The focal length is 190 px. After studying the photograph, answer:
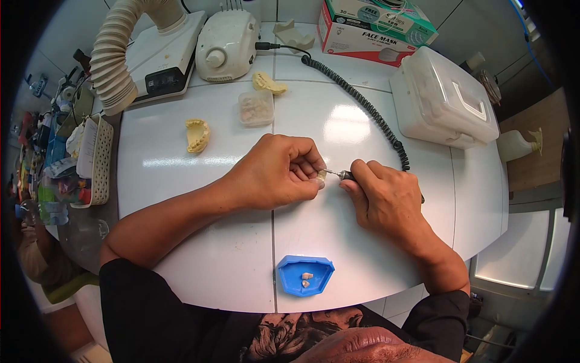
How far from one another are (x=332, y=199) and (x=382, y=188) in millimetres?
86

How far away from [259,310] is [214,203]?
0.660 feet

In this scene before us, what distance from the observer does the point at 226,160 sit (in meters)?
0.271

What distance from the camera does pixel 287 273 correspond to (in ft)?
0.830

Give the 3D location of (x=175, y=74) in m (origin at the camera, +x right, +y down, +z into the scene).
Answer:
(-0.189, -0.164, 0.224)

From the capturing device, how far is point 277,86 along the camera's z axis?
278mm

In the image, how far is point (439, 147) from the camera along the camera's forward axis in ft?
1.050

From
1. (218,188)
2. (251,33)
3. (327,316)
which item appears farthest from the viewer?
(327,316)

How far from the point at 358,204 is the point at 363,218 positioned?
0.83 inches

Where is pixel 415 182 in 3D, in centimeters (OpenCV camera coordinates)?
(17.6, 0.9, 22.4)

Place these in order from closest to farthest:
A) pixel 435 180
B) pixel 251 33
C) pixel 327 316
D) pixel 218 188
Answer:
1. pixel 218 188
2. pixel 251 33
3. pixel 327 316
4. pixel 435 180

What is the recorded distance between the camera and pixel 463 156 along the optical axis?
12.91 inches

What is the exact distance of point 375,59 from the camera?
0.314m

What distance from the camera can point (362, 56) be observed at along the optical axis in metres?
0.312

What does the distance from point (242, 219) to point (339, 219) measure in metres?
0.144

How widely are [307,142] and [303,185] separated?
2.14 inches

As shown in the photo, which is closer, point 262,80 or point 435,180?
point 262,80

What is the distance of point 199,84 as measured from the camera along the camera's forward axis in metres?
0.292

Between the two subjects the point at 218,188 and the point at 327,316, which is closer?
the point at 218,188

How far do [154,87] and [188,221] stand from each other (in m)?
0.242

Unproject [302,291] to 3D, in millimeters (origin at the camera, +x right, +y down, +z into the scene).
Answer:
(16, 180, 249)

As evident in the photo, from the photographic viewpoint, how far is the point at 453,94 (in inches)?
7.37
